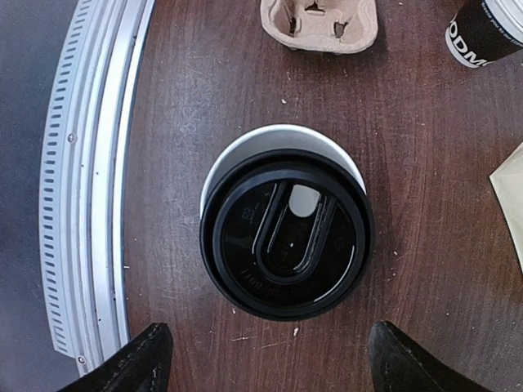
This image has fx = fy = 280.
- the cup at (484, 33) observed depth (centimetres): 17.7
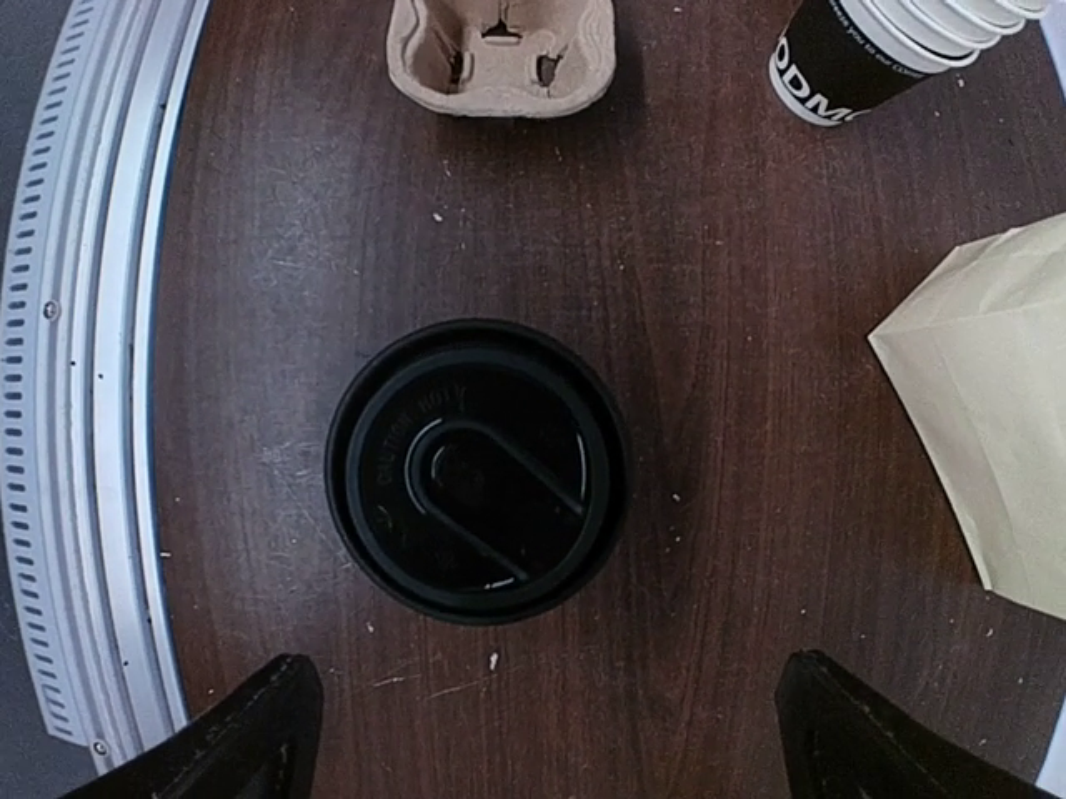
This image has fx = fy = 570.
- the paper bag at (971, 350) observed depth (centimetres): 21.2
